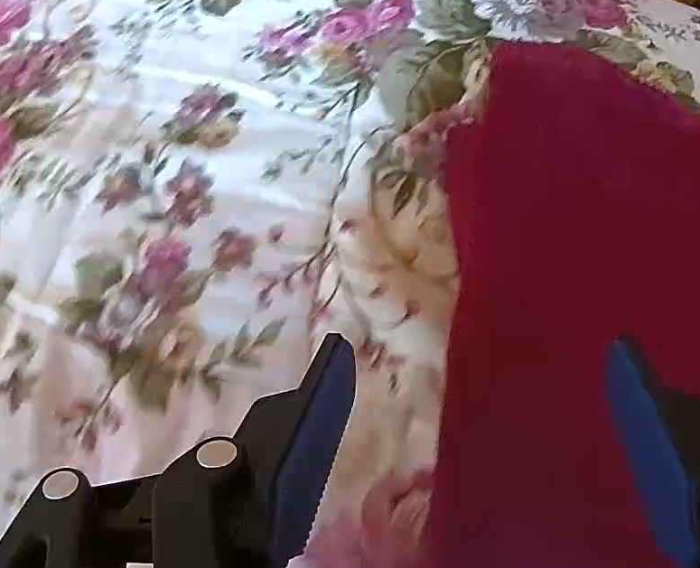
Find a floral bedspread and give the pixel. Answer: column 59, row 185
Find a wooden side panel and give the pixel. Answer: This image doesn't seem to have a wooden side panel in it.
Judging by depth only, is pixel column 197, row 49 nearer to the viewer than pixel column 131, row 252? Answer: No.
